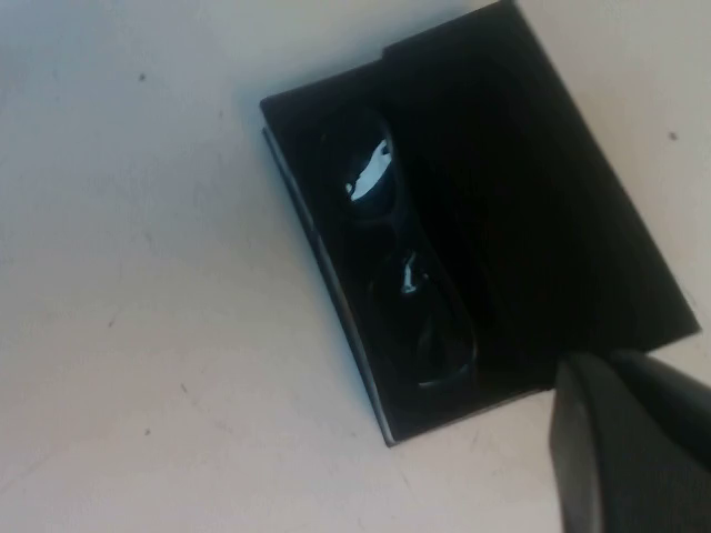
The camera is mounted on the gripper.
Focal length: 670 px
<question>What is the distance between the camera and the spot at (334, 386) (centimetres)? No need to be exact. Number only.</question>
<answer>31</answer>
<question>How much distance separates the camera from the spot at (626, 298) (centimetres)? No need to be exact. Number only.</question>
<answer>27</answer>
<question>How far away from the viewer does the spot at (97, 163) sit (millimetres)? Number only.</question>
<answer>336</answer>
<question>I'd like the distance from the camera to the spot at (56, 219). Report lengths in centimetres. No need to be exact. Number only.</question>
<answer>33</answer>
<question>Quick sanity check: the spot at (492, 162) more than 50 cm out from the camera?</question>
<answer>no</answer>
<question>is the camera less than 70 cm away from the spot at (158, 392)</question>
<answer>yes</answer>
